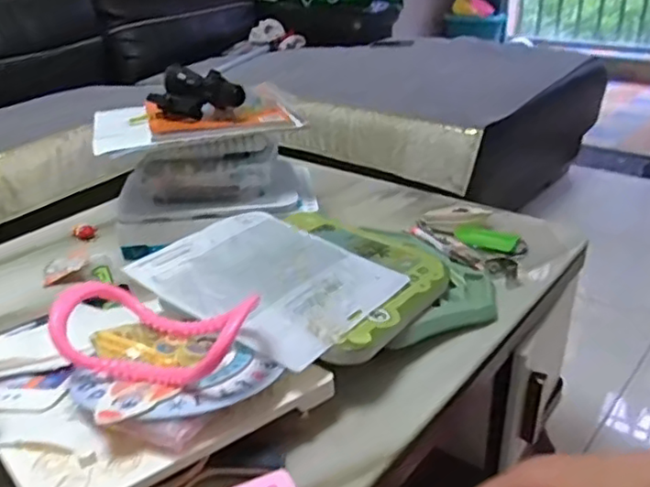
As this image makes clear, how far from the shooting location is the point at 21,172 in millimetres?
1494

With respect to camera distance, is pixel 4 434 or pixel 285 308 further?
pixel 285 308

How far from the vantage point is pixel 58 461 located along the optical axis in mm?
506

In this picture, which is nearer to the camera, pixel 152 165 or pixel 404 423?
pixel 404 423

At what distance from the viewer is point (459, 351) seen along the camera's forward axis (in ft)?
2.425

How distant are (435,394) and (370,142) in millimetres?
1090

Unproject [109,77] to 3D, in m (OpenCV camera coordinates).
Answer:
(-0.807, -0.623, 2.329)

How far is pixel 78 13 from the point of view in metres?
2.111

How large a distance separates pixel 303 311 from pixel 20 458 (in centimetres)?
29.1

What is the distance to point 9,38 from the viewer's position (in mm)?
1945

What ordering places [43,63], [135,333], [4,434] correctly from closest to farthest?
1. [4,434]
2. [135,333]
3. [43,63]

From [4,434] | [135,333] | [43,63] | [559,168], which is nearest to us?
[4,434]

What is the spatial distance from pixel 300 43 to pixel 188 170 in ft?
5.782

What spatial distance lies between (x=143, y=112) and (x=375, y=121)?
0.841 m

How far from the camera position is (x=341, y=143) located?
5.764 ft

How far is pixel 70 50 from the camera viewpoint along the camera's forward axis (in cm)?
212.5

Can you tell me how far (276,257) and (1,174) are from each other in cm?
103.0

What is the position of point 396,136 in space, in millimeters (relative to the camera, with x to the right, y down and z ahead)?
(185, -277, 1657)

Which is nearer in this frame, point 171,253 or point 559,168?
point 171,253

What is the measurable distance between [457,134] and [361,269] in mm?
902

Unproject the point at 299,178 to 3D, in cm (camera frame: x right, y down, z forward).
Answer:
(-4.2, -10.7, 103.6)

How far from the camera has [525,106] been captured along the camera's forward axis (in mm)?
2109

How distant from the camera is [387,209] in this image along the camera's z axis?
3.714ft
